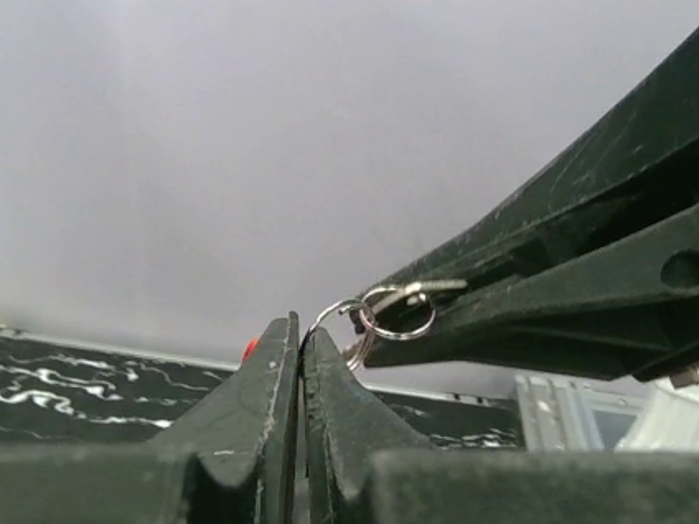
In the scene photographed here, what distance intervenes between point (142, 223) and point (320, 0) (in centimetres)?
34.6

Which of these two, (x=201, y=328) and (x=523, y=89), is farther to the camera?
(x=201, y=328)

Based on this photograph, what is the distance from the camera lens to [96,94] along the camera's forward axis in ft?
2.33

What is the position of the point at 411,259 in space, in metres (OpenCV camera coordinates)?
(0.072, -0.003, 0.770)

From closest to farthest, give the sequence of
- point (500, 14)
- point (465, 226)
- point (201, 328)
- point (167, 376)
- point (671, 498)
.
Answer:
point (671, 498)
point (500, 14)
point (465, 226)
point (167, 376)
point (201, 328)

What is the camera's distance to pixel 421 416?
792 mm

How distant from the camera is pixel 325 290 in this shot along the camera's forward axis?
2.641 ft

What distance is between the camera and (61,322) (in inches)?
34.89

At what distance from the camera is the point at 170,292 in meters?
0.83

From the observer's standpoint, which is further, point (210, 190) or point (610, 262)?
point (210, 190)

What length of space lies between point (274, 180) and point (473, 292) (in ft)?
1.95

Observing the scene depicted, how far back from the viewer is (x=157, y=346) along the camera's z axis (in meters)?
0.88

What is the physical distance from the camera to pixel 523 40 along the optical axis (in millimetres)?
636

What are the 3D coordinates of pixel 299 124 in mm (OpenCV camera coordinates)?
(-55, -150, 702)

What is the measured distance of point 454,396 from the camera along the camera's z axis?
83.8 centimetres

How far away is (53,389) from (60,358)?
60 mm

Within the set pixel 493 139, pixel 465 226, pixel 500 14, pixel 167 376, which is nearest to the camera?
pixel 500 14

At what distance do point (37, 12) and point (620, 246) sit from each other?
711 mm

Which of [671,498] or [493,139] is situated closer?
[671,498]

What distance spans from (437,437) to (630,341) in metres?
0.62

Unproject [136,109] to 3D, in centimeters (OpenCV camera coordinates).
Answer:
(-24.1, -17.2, 71.4)

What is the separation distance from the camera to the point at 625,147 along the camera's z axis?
150 millimetres

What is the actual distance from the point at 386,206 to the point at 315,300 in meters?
0.16
